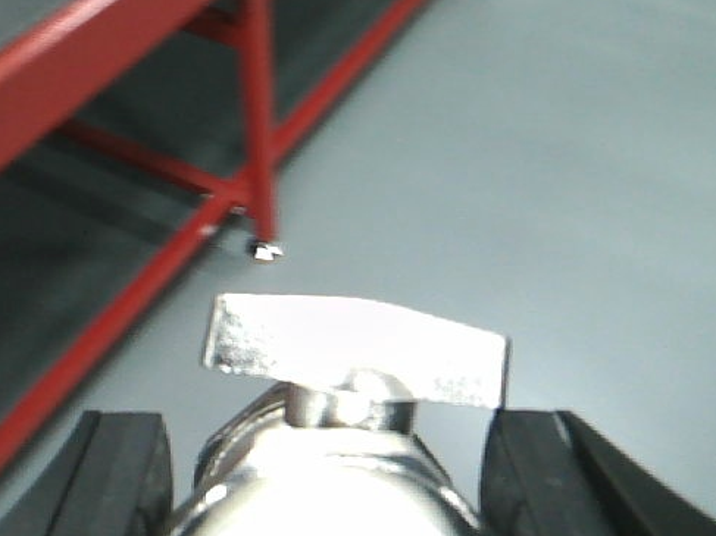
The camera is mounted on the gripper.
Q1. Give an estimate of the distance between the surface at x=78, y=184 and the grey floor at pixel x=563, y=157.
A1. They're about 1.16 meters apart.

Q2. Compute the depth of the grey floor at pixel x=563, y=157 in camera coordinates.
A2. About 1.83 meters from the camera.

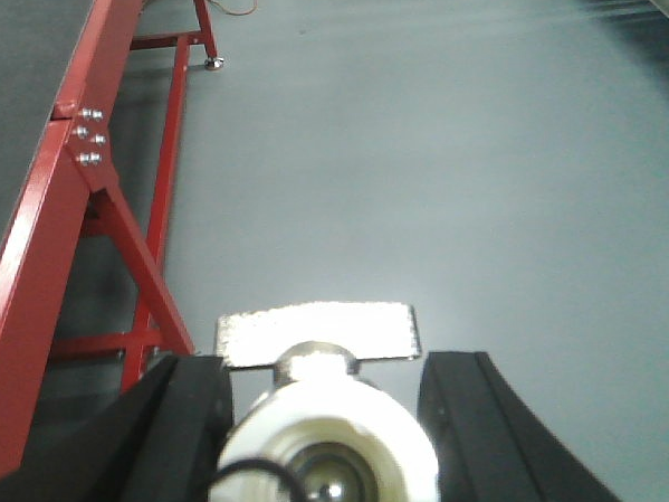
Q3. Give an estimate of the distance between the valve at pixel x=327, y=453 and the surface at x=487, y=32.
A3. They're about 2.36 meters apart.

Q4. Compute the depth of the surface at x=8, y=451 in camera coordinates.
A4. About 0.52 meters from the camera.

